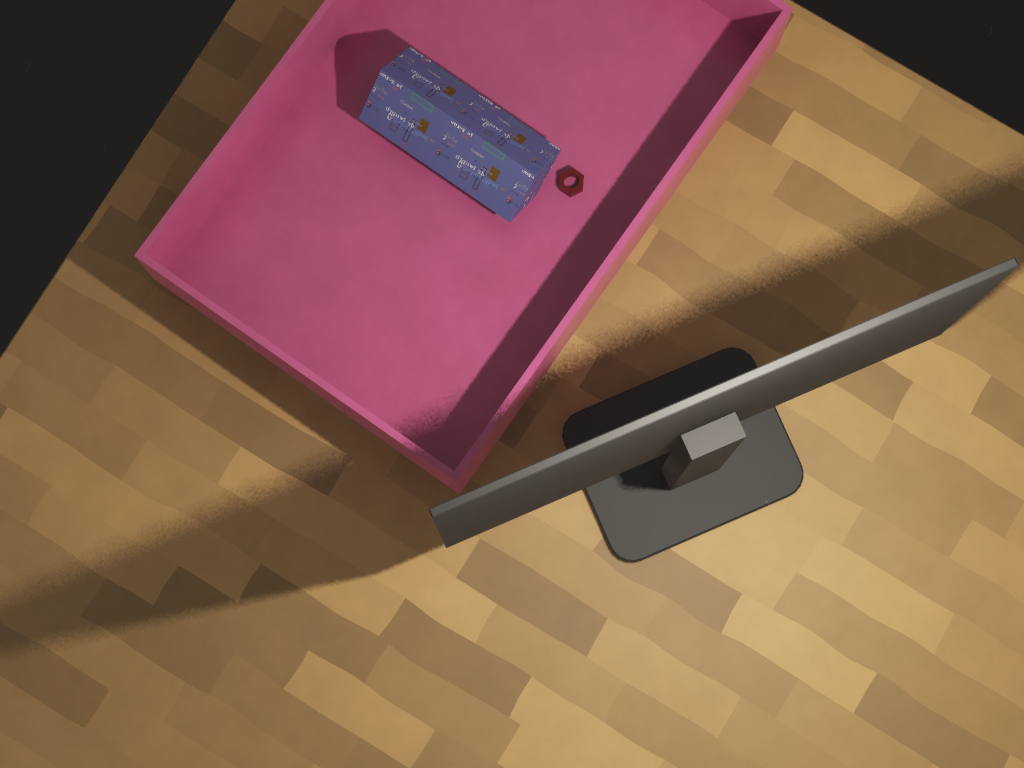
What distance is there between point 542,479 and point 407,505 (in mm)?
423

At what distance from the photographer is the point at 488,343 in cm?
221.0

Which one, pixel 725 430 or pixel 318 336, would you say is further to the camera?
pixel 318 336

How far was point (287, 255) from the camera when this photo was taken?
7.302 ft

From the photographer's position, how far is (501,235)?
87.73 inches

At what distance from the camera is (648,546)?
85.41 inches

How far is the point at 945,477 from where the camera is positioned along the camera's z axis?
2.190 m

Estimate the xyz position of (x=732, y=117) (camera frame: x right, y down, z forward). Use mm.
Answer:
(239, -288, 2251)

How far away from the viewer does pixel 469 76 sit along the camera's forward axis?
2256mm

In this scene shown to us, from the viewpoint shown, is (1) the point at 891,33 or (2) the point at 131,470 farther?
(1) the point at 891,33

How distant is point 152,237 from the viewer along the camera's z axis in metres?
2.109

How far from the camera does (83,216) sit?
298.9 cm

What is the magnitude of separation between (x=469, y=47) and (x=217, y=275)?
369mm

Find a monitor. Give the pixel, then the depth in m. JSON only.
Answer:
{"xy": [699, 436], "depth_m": 1.915}

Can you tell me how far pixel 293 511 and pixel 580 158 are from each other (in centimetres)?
48.7

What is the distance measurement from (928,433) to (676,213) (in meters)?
0.355

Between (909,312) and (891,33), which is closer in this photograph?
(909,312)

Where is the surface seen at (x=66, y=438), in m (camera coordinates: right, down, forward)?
(-0.471, 0.058, 2.199)
